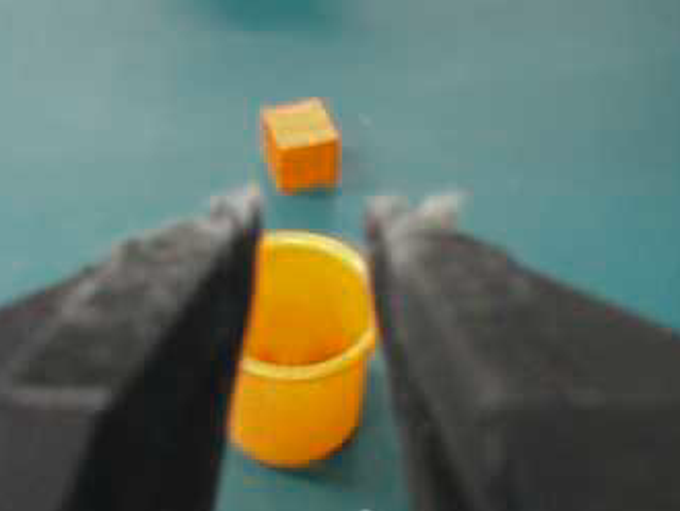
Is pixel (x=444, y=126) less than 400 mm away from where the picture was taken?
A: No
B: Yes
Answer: A: No
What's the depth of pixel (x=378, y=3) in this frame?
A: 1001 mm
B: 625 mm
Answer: B: 625 mm
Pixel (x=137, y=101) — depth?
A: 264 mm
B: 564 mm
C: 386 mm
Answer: B: 564 mm
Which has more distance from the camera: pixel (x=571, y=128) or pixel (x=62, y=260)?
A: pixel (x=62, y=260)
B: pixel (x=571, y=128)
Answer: B: pixel (x=571, y=128)
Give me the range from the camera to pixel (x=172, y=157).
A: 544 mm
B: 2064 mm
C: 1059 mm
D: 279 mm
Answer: A: 544 mm
